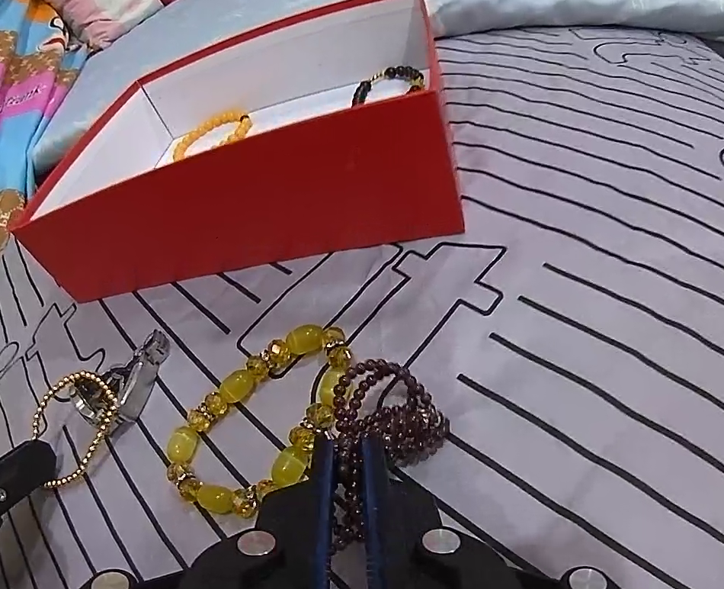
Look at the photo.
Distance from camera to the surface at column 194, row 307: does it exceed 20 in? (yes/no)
No.
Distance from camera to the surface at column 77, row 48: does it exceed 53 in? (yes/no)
No.
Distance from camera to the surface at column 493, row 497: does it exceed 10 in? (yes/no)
No.
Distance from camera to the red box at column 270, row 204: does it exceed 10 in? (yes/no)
No.
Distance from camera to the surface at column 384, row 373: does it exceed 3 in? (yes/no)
Yes.
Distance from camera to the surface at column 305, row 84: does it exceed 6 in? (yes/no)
Yes.
